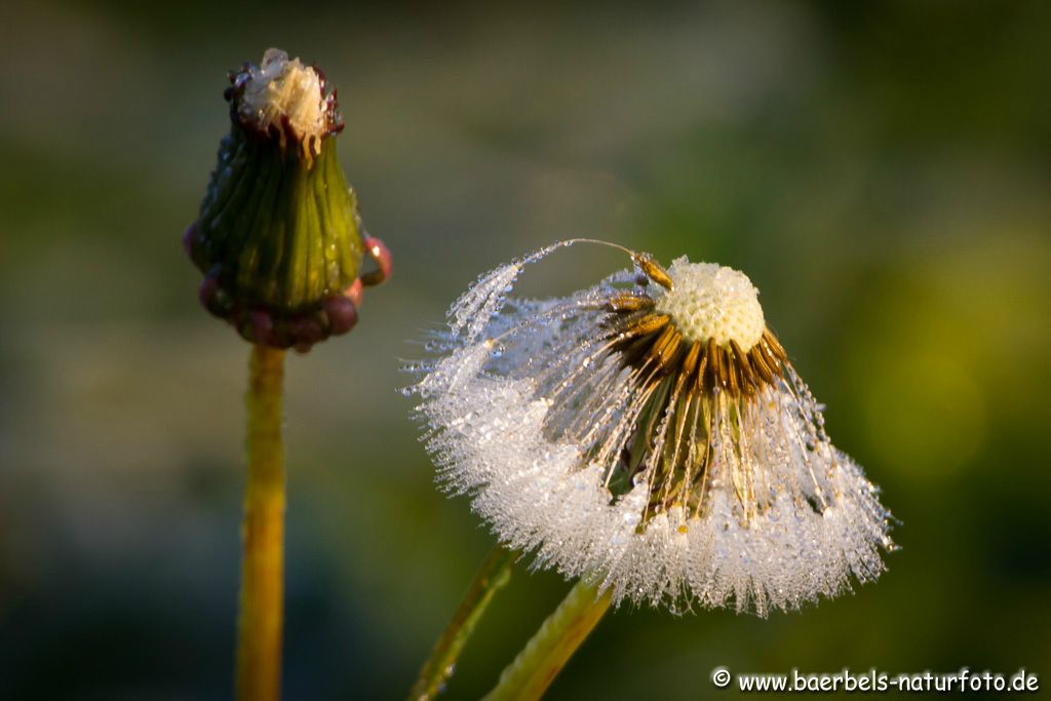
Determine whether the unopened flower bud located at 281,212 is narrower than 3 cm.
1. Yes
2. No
1. Yes

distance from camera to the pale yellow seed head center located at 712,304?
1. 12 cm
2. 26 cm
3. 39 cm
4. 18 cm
1. 12 cm

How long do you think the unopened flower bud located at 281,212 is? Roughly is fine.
2 cm.

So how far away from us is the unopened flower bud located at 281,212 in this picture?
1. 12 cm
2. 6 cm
1. 12 cm

